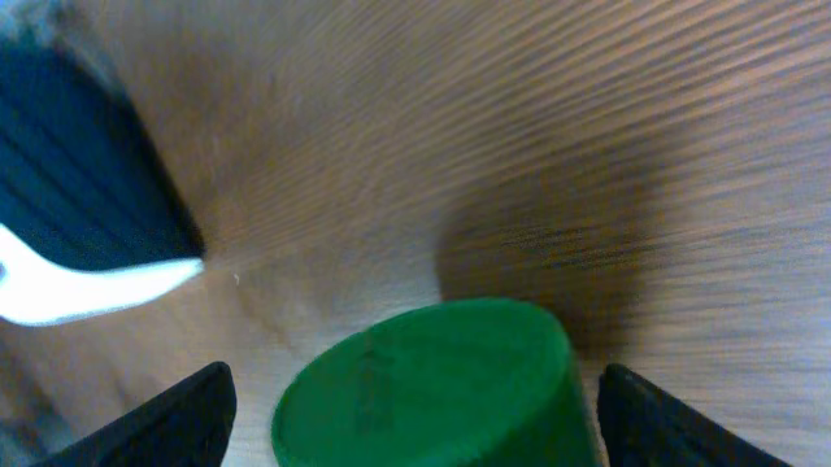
Q: Give me the fingertip distance to the green-lidded jar. In centimeters, please.
A: The gap between the jaw tips and the green-lidded jar is about 1.2 cm.
